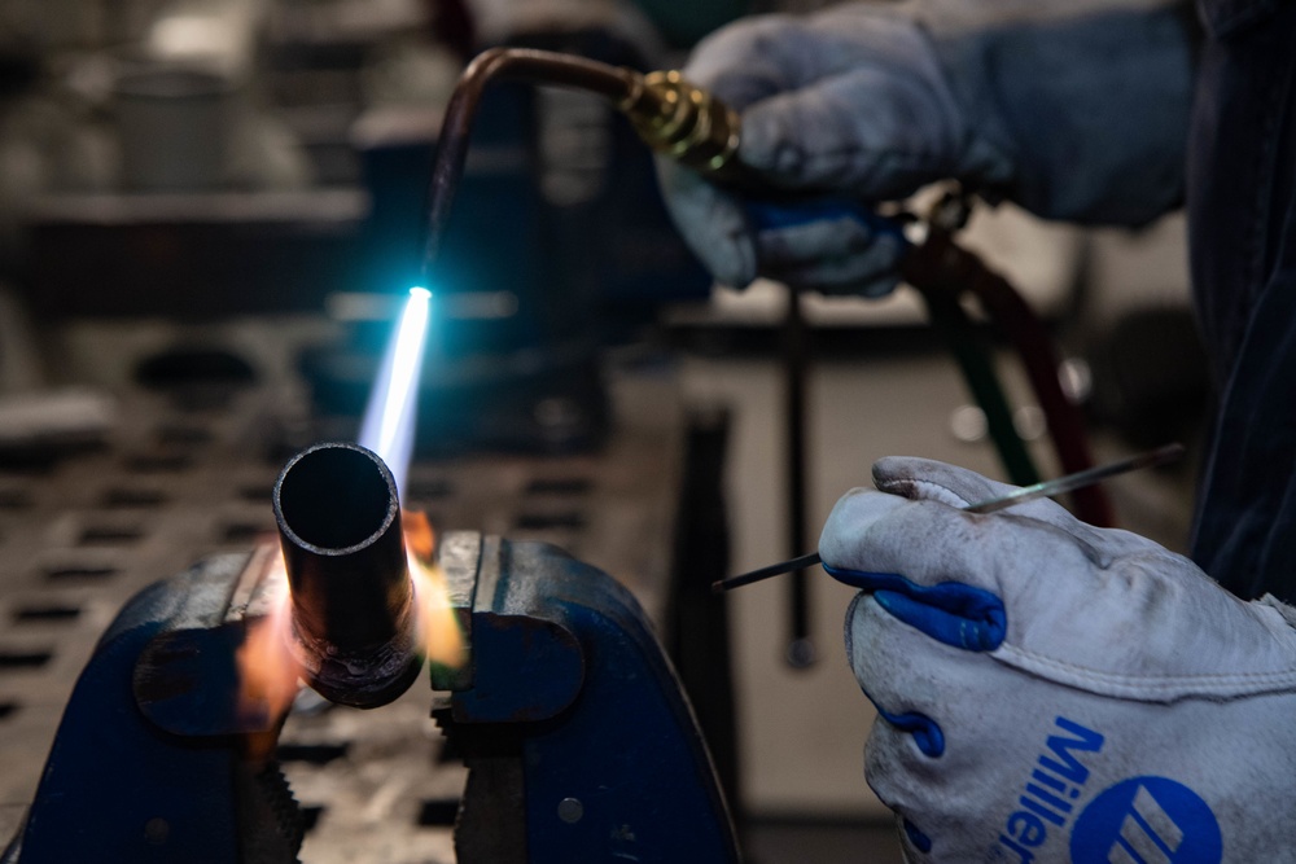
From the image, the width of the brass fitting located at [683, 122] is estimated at 3.0cm.
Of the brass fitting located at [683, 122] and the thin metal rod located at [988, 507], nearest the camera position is the thin metal rod.
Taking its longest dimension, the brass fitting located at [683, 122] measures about 5.0cm.
